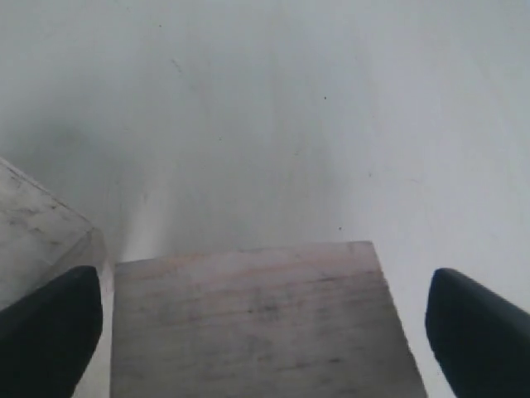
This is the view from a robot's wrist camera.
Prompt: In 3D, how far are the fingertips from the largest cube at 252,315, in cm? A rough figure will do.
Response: 1 cm.

